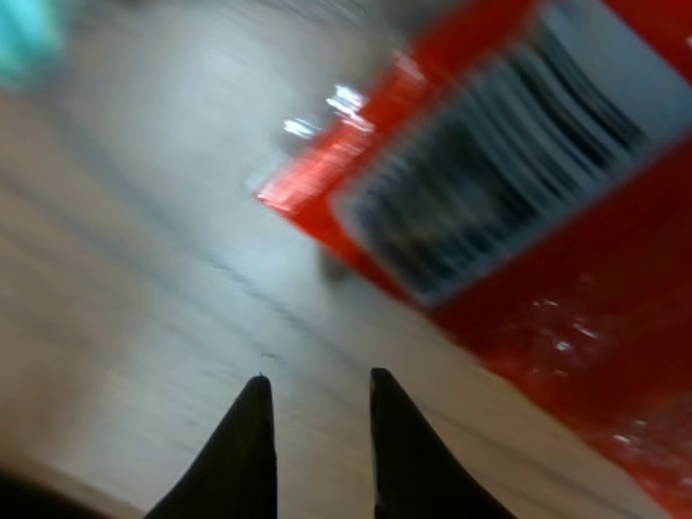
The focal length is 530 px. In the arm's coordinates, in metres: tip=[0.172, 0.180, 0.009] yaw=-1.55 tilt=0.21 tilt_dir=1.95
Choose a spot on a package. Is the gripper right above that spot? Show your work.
Package: pixel (566, 184)
Going straight down, the gripper lands at: (329, 334)
Error right in the image ≈ 0.039 m
Error up in the image ≈ 0.041 m
Image right, in the arm's axes = (cos(yaw), sin(yaw)) = (cos(-1.55), sin(-1.55)) = (0.021, -1.000)
Image up, in the arm's axes = (-sin(yaw), cos(yaw)) = (1.000, 0.021)
Move = error right × image right + error up × image up = 0.039 × (0.021, -1.000) + 0.041 × (1.000, 0.021) = (0.042, -0.038) m
Target = tip + move = (0.172, 0.180) + (0.042, -0.038) = (0.214, 0.142) m
Length of the move = √(0.042² + (-0.038)²) = 0.057 m
Lined up (within 0.02 m)? 0.057 ≥ 0.02, so no
